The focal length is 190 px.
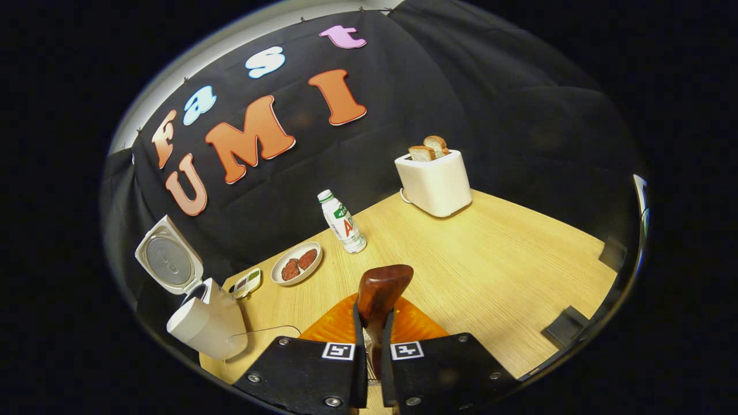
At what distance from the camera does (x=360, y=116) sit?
0.649 meters

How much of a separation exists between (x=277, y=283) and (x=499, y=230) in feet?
2.111

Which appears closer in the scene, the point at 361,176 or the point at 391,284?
the point at 391,284

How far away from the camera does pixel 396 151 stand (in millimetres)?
740

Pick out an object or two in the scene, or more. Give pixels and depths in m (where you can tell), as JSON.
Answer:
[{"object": "coded marker", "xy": [338, 350]}, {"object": "wooden spoon", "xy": [380, 291], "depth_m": 0.094}]

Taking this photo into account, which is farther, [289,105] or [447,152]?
[289,105]

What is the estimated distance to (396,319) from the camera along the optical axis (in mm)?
98

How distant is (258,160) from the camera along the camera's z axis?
61.9 cm

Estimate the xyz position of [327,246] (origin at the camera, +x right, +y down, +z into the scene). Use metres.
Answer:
(-0.143, 0.137, 0.598)

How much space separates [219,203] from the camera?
0.630 m

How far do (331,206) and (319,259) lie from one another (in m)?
0.193

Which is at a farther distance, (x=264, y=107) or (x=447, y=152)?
(x=264, y=107)

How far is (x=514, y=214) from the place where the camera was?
1.112 feet

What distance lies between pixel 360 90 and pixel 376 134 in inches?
9.14

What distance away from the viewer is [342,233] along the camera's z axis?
46.8 cm

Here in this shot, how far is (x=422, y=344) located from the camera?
64 millimetres

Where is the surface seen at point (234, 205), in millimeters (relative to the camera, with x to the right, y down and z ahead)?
(-595, -25, 657)

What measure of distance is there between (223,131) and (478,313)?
99.4 centimetres
